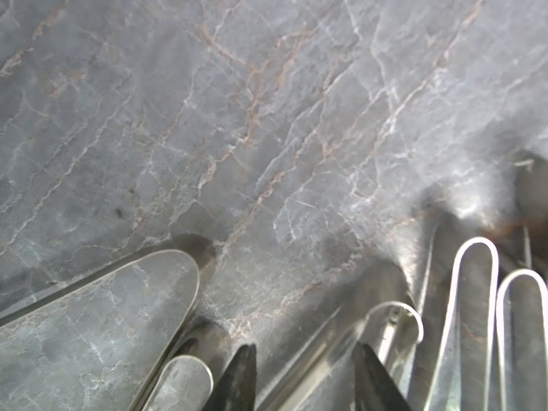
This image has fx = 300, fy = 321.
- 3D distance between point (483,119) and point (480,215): 0.03 m.
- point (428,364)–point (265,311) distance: 0.07 m.
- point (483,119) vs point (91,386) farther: Point (91,386).
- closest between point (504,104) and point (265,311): Point (504,104).
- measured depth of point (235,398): 0.07 m.
